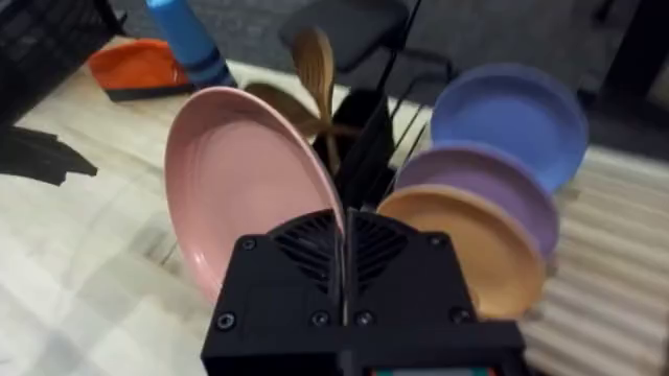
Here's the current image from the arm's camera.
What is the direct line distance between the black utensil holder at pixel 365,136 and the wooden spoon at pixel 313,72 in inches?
3.9
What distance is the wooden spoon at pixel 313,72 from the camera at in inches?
18.1
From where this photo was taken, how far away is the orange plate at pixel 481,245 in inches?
15.2
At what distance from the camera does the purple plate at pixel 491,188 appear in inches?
15.8
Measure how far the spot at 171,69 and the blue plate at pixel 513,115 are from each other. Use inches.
24.7
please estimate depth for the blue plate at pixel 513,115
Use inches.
17.8
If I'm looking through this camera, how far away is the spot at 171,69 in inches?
29.5
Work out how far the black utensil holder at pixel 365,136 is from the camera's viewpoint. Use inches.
18.0
